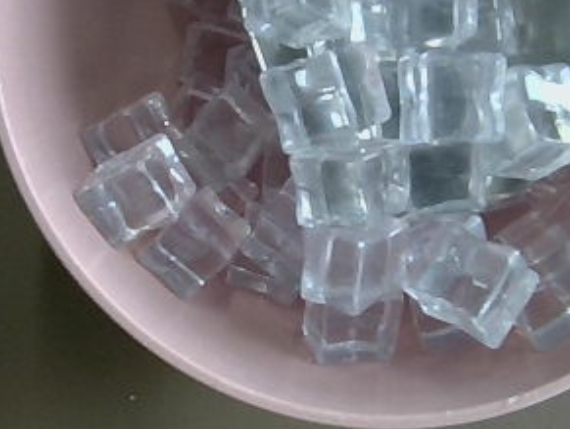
Input: Let me know the depth of the point at (26, 318). Give it in cm. No need to be exact. Leave out the unit.
Output: 31
Input: Need to know the nearer one: the point at (138, 8) or the point at (196, 371).
Output: point at (196, 371)
Input: dist the point at (26, 318) to the point at (138, 8) in cm? No need to be exact. Leave out the unit.
Output: 11
Input: Find the depth of the point at (506, 239). Give it in cm. No need to be exact. Leave out the unit.
Output: 27
Input: How far off is the point at (165, 314) from the point at (149, 153) in cm? No need to be exact. Leave out the unit.
Output: 4
Input: Can you tell how far the point at (165, 314) is from the camera in cm? No need to be exact. Leave out the unit.
Output: 24
Input: How far off is the point at (149, 153) from whoever took this picture in cm? No need to be exact. Leave out the unit.
Output: 25
